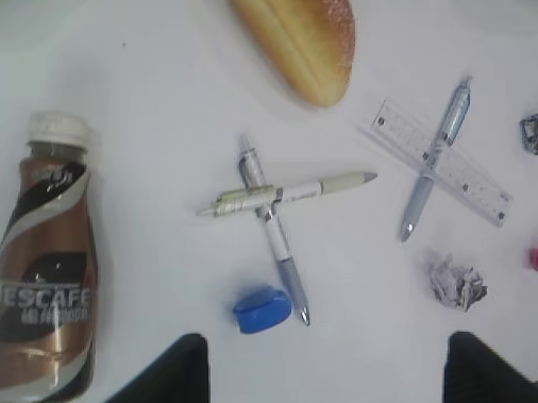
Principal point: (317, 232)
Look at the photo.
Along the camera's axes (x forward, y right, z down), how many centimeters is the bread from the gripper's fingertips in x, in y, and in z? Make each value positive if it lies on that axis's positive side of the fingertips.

21.6, -1.1, -16.0

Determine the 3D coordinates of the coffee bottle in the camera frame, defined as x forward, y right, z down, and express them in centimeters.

29.2, -15.1, 2.4

